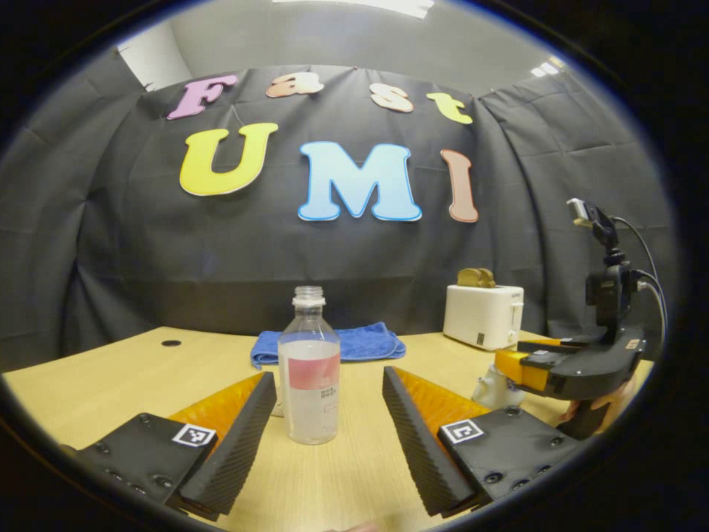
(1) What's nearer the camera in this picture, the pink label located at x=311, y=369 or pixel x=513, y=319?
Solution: Measured from the camera, the closer of the pink label located at x=311, y=369 and pixel x=513, y=319 is the pink label located at x=311, y=369.
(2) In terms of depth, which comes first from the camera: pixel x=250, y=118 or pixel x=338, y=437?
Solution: Between pixel x=250, y=118 and pixel x=338, y=437, the one more in the foreground is pixel x=338, y=437.
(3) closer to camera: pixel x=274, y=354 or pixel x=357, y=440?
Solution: Comparing how far pixel x=274, y=354 and pixel x=357, y=440 are from the camera, the nearer is pixel x=357, y=440.
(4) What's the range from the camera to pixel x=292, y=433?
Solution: From the lens, pixel x=292, y=433 is about 0.192m away.
